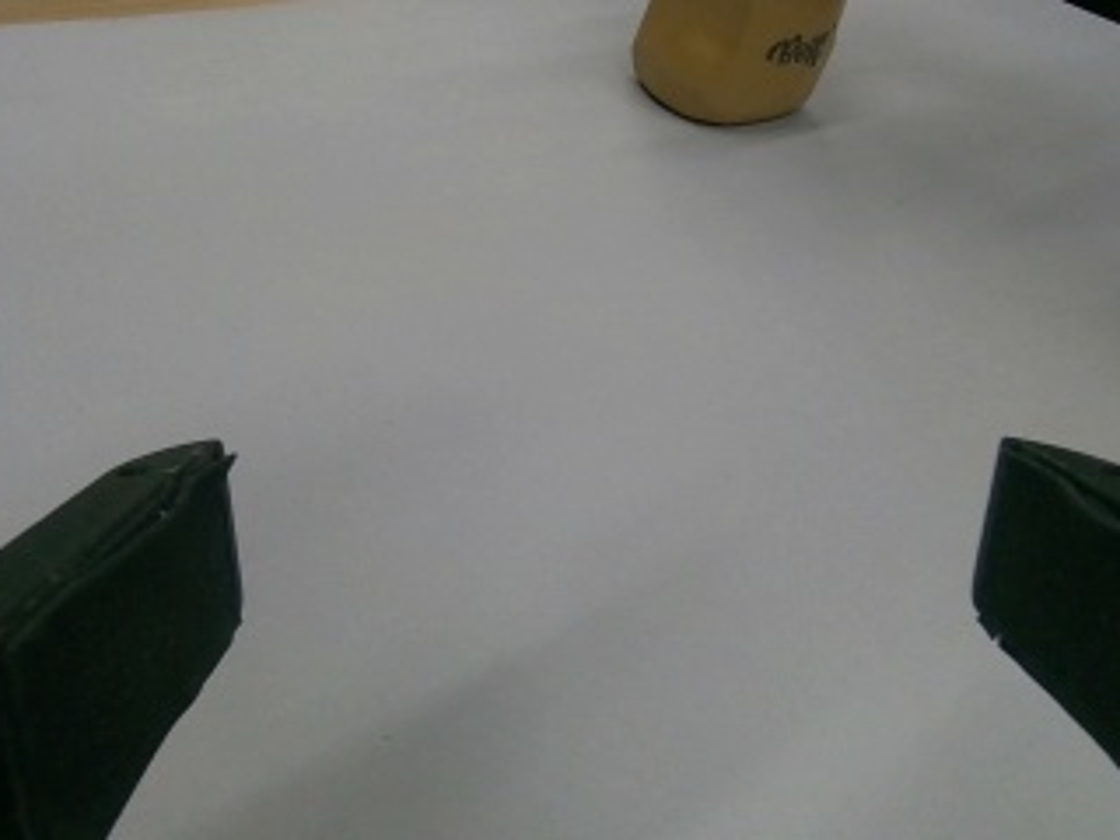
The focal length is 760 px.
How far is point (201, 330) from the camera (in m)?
0.201
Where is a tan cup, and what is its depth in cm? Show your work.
Position in the image: (729, 54)
Edges: (635, 63), (824, 63)
Span in the image = 824 - 635 = 189 px
Physical span: about 7.9 cm
Depth = focal length * physical span / span in the image = 760 * 7.9 / 189 = 31.8 cm
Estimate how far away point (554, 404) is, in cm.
19.9
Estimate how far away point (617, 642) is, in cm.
15.4
